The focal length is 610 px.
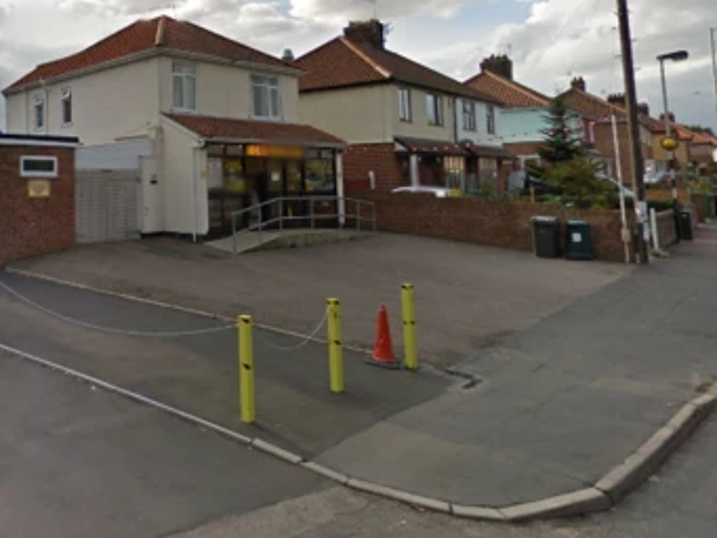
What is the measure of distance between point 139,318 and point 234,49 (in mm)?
15159

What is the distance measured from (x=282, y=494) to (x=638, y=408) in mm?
3902

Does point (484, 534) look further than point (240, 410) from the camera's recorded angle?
No

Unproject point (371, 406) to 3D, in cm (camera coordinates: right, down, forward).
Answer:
(9, 139, 652)

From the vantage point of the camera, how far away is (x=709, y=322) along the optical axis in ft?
36.3

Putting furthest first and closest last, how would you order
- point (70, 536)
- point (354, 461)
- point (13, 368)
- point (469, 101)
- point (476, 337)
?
1. point (469, 101)
2. point (476, 337)
3. point (13, 368)
4. point (354, 461)
5. point (70, 536)

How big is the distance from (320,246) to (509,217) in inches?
246

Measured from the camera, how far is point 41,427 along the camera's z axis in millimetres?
5471

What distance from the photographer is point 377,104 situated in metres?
26.3

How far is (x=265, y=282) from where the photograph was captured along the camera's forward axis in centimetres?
1281

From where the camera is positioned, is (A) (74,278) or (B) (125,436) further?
(A) (74,278)

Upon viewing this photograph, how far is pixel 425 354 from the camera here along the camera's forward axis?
8.52 metres

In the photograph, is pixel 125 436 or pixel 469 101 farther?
pixel 469 101

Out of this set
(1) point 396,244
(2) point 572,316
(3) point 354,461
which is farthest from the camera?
(1) point 396,244

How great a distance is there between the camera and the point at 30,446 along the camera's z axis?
5.09 metres

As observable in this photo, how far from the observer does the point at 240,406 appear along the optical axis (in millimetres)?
6183

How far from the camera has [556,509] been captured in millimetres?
4639

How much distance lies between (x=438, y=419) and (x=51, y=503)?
11.7ft

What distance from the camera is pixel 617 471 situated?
17.1ft

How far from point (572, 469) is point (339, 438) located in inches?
74.5

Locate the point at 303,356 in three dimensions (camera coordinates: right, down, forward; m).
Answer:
(-0.75, 1.12, 8.08)

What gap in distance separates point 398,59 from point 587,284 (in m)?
20.1

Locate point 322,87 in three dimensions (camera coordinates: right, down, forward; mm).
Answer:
(-1706, -8365, 27437)
